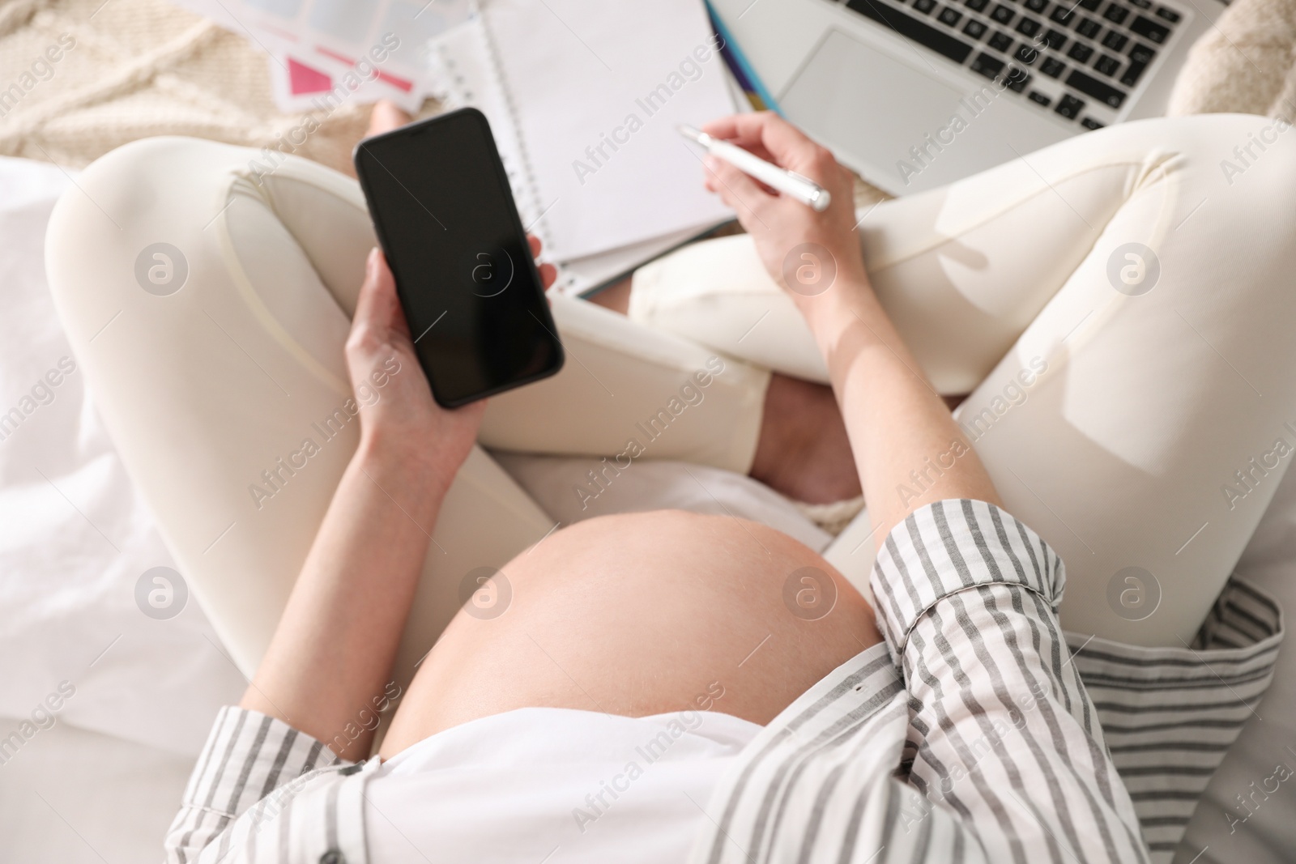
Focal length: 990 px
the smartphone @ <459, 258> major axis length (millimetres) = 152
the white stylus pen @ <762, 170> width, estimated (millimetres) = 11
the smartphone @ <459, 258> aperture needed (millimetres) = 73
